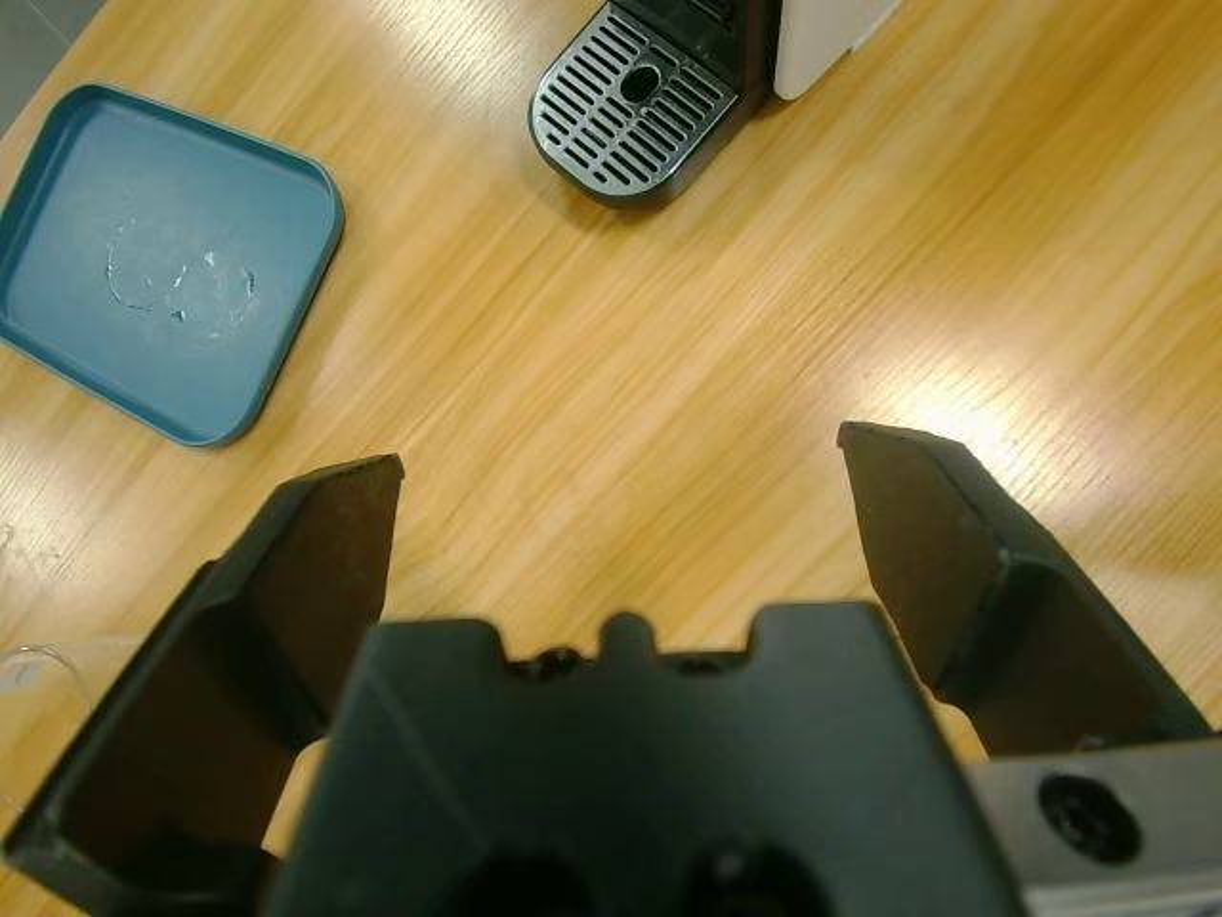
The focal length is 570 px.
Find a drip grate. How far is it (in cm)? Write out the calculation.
Position in the image: (634, 107)
Endpoints: (569, 172), (674, 48)
Size in the image = sqrt((674 - 569)^2 + (172 - 48)^2) = 162 px
Physical size: about 7.4 cm
Depth = focal length * physical size / size in the image = 570 * 7.4 / 162 = 26.0 cm
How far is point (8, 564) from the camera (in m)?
0.335
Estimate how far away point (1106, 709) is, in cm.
6.3
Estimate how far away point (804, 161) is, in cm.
27.1
